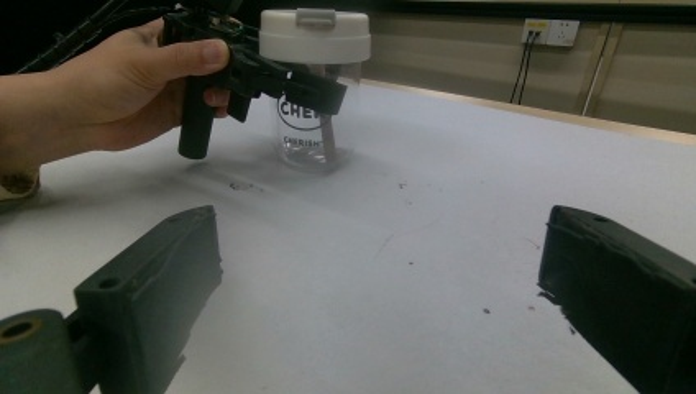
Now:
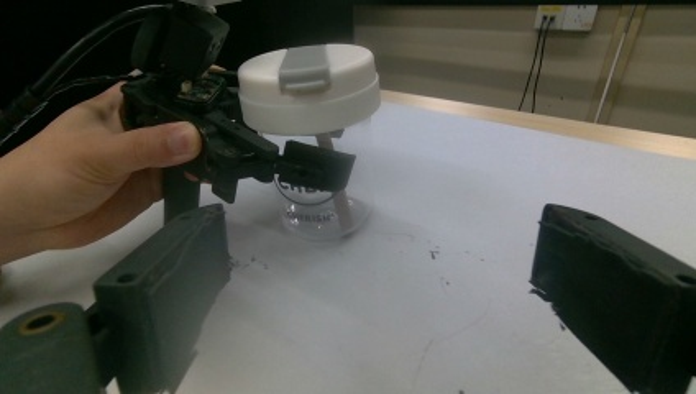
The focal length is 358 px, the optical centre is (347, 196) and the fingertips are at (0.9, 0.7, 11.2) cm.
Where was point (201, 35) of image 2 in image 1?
out of view
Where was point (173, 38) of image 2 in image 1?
out of view
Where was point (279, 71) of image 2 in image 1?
[297, 9]
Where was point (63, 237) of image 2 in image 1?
[107, 135]
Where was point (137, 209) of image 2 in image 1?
[163, 126]
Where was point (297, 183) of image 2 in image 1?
[298, 102]
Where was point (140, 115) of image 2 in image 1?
[178, 37]
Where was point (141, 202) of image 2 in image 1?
[166, 122]
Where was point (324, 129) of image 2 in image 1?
[325, 61]
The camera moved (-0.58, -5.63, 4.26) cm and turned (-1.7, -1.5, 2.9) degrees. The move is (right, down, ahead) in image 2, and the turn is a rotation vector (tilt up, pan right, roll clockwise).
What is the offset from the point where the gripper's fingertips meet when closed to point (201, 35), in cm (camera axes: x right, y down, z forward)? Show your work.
In image 1: out of view, so can't triangulate
Depth by eye ≈ 17.6 cm
Right of the camera = (x - centre x) · depth / focal length = (201 - 347) · 17.6 / 358 = -7.2 cm
Down from the camera = (y - centre y) · depth / focal length = (35 - 196) · 17.6 / 358 = -7.9 cm
Offset = (right, down, depth) - fingertips = (-7.2, -7.9, 17.6) - (0.9, 0.7, 11.2) = (-8.1, -8.6, 6.4) cm
Between the fingers? no
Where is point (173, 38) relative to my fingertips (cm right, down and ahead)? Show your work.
In image 1: out of view, so can't triangulate
Depth by eye ≈ 17.5 cm
Right of the camera = (x - centre x) · depth / focal length = (173 - 347) · 17.5 / 358 = -8.5 cm
Down from the camera = (y - centre y) · depth / focal length = (38 - 196) · 17.5 / 358 = -7.7 cm
Offset = (right, down, depth) - fingertips = (-8.5, -7.7, 17.5) - (0.9, 0.7, 11.2) = (-9.4, -8.4, 6.3) cm
Between the fingers? no
